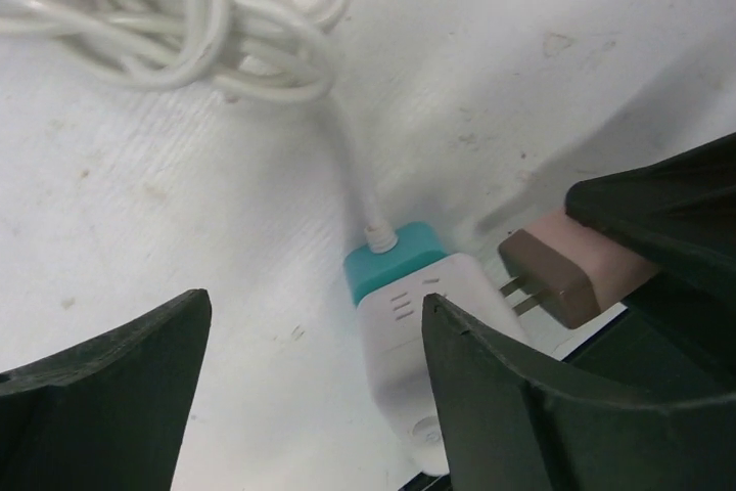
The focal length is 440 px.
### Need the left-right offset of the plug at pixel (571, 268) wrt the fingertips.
Right by 9.1 centimetres.

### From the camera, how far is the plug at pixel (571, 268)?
15.6 centimetres.

